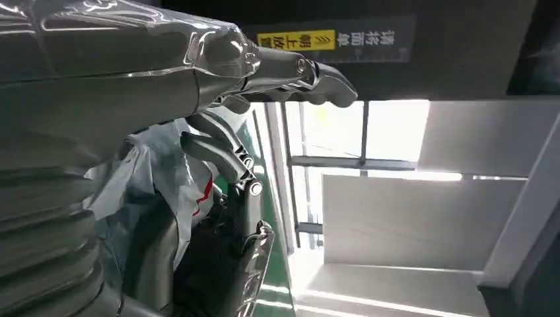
### Determine whether the surface at (337, 63) is positioned at a distance of less than 0.2 m from the camera. Reply YES or NO.
NO.

